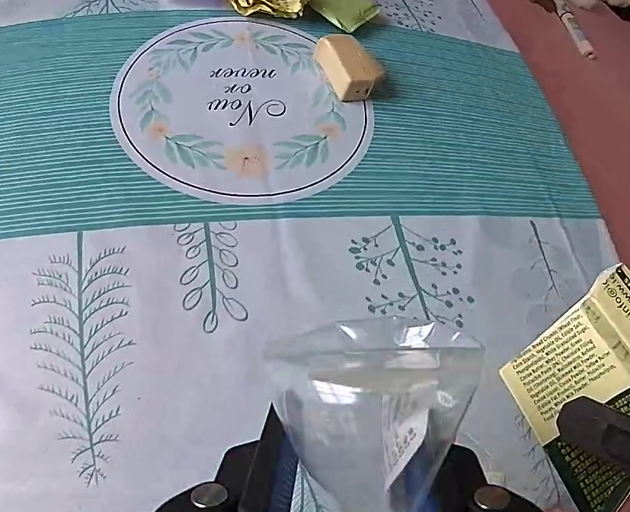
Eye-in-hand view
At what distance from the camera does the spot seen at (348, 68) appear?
Roughly 353 mm

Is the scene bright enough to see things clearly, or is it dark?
Bright enough to see clearly

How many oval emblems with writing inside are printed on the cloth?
One

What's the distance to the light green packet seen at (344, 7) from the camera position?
Roughly 409 mm

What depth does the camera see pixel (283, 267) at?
Roughly 291 mm

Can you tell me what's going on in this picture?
A gripper holds a clear plastic bag over a white and teal cloth printed with plants, with a small beige block, some shiny packets and a printed carton lying around.

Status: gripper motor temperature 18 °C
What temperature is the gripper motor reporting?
The gripper motor is reporting 18 °C.

